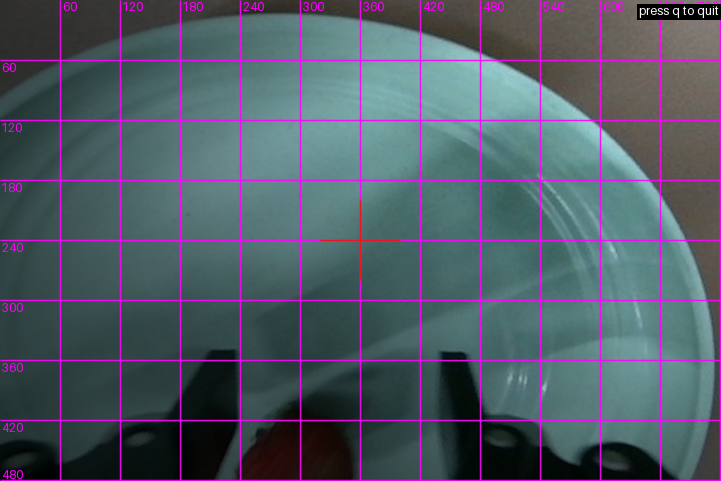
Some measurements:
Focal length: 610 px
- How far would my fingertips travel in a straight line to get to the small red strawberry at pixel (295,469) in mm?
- 25 mm
